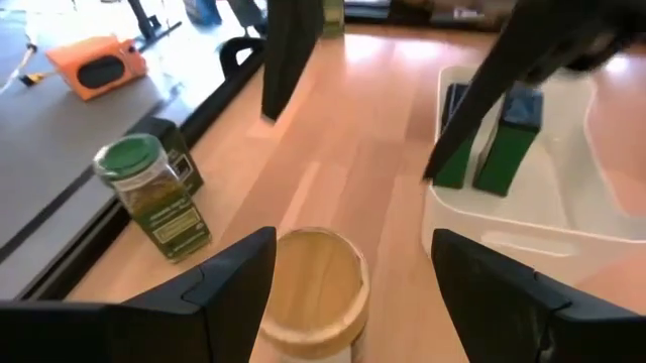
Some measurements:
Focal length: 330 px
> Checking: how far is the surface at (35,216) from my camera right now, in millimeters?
Looks like 1454 millimeters.
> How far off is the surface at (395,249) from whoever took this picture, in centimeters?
28.3 centimeters or so.
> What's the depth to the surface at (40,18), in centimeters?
The camera is 299.7 centimeters from the surface at (40,18).
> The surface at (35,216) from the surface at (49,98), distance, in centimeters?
Around 111.9 centimeters.
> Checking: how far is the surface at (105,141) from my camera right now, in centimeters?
180.3 centimeters.
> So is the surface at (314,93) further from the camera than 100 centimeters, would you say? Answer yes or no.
No.
